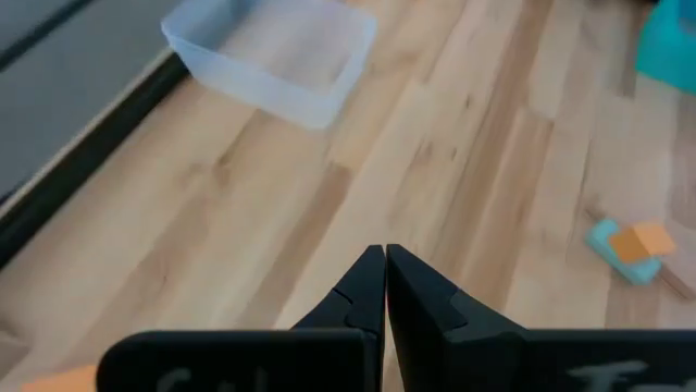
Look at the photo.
Keeping the camera still, which direction would the orange block at (642,241) have to move to be centred left-to-right in the image? Answer left or right. Answer in JSON.
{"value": "left"}
Up or down: which image direction moves the gripper toward the teal block at (642,271)? Answer in JSON.
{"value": "down"}
if the gripper shifts left, is it moving toward the teal block at (642,271)? Answer in JSON.
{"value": false}
